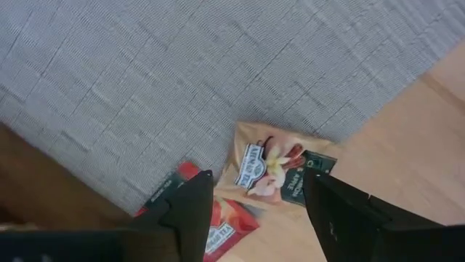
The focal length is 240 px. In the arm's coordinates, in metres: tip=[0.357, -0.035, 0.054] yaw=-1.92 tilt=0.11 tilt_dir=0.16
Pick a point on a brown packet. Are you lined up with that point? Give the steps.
Brown packet: pixel (285, 151)
Going straight down, the gripper lands at: (253, 141)
Gap right in the image ≈ 0.022 m
Gap up in the image ≈ -0.007 m
Image right, in the arm's axes = (cos(yaw), sin(yaw)) = (cos(-1.92), sin(-1.92)) = (-0.342, -0.940)
Image up, in the arm's axes = (-sin(yaw), cos(yaw)) = (0.940, -0.342)
Move = gap right × image right + gap up × image up = 0.022 × (-0.342, -0.940) + (-0.007) × (0.940, -0.342) = (-0.014, -0.018) m
Target = tip + move = (0.357, -0.035) + (-0.014, -0.018) = (0.343, -0.053) m
Distance to move = √((-0.014)² + (-0.018)²) = 0.023 m
Lined up (within 0.02 m)? 0.023 ≥ 0.02, so no
